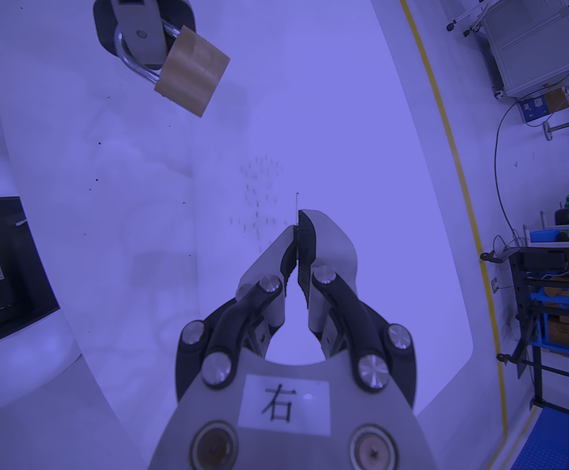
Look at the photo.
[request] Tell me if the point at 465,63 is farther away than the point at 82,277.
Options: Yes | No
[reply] Yes
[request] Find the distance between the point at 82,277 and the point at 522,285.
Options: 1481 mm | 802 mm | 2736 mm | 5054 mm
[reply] 2736 mm
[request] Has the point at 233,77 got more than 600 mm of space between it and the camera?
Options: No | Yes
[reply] No
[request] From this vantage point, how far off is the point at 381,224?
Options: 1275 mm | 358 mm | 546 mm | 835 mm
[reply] 358 mm
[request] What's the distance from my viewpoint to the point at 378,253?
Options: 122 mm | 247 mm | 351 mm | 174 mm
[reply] 351 mm
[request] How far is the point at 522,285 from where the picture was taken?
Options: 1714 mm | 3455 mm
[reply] 1714 mm
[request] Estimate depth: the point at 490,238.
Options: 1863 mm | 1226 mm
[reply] 1863 mm
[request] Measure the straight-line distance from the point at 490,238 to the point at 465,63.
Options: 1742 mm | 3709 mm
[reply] 1742 mm
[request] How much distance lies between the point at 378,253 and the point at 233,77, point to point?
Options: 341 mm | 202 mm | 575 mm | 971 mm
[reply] 341 mm
